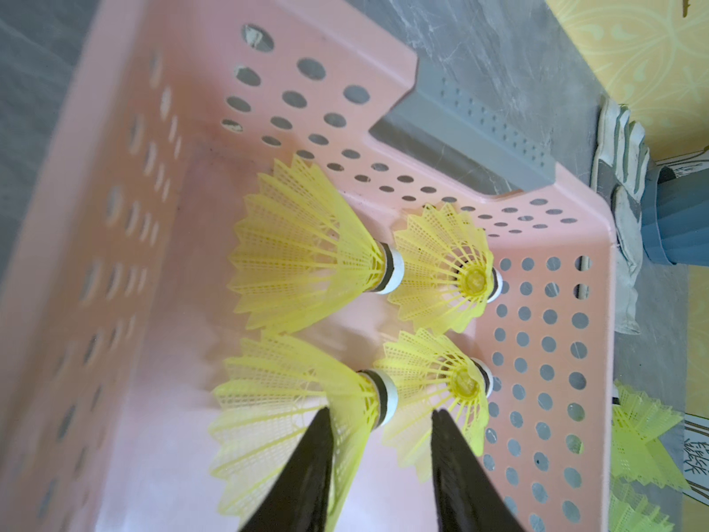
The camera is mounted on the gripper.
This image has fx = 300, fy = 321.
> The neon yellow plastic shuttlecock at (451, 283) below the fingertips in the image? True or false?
False.
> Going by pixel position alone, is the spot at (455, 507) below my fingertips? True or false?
True.
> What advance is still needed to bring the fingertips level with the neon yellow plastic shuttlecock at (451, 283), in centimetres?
Around 8 centimetres forward.
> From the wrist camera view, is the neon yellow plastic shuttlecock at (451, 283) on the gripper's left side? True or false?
False.
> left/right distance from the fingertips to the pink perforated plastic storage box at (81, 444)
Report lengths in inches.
Close to 3 inches to the left.
